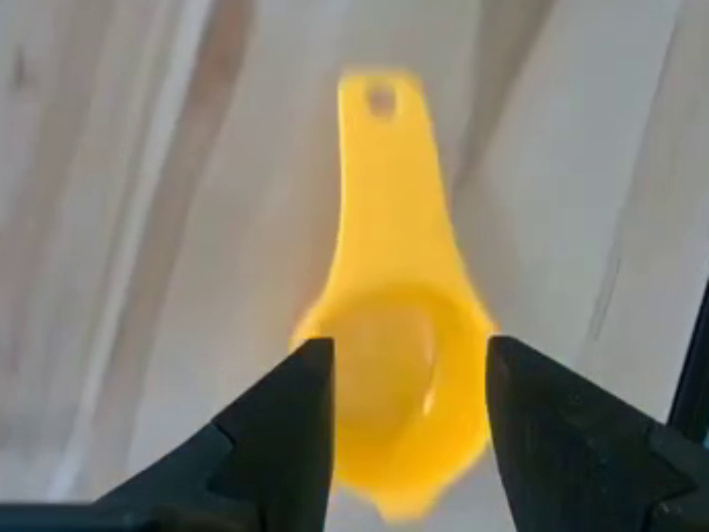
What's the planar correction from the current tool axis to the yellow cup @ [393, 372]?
It's 2mm right and 63mm down in the gripper's frame.
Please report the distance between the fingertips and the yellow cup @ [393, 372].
Around 125mm, I'd say.
